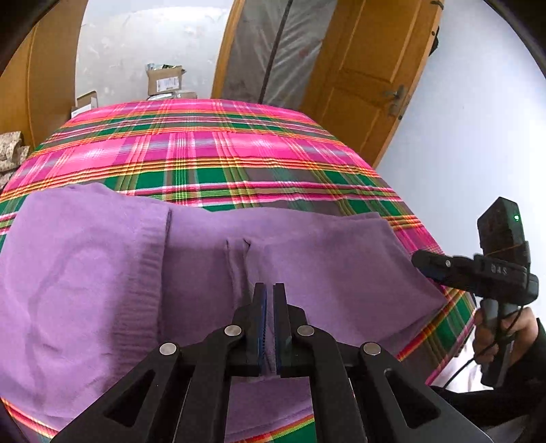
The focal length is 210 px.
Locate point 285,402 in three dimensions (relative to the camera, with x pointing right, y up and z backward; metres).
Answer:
(0.008, -0.099, -0.095)

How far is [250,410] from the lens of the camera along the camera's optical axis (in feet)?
0.288

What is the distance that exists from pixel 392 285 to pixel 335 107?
1.449m

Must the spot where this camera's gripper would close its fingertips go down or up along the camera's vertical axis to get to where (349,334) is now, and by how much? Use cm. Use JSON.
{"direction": "down", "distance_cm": 3.8}

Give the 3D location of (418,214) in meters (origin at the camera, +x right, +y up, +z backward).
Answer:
(0.716, 0.100, -0.845)

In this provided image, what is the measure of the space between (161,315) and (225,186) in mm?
166

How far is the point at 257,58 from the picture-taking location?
46.79 inches

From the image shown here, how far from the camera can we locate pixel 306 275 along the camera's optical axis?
15.6 cm

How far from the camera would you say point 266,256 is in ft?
0.528

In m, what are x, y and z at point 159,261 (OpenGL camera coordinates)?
(-0.075, -0.018, -0.125)

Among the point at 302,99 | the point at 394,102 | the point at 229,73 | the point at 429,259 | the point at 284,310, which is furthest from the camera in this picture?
the point at 302,99

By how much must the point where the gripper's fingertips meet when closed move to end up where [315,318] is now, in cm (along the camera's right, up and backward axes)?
(3.0, -2.3, -0.4)

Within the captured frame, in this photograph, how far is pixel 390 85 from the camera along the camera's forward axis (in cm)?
76.2

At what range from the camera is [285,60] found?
126.5 cm

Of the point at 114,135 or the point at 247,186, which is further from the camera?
the point at 114,135

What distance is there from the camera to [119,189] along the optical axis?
7.49 inches

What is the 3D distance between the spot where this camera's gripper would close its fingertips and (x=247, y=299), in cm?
2.0

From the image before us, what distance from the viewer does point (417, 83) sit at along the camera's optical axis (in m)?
0.651

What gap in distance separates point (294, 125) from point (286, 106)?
1.411m

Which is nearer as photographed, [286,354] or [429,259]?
[286,354]

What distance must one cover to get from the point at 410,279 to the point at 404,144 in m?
0.977

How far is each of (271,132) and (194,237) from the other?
33.8cm

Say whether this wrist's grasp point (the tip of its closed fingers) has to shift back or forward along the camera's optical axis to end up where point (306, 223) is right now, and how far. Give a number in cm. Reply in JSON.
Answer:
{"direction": "forward", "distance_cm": 6.8}

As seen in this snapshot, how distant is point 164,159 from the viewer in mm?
250

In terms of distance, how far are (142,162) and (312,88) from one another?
1741 mm

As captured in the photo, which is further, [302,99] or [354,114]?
[302,99]

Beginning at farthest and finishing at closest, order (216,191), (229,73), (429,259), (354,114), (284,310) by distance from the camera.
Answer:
(229,73), (354,114), (216,191), (429,259), (284,310)
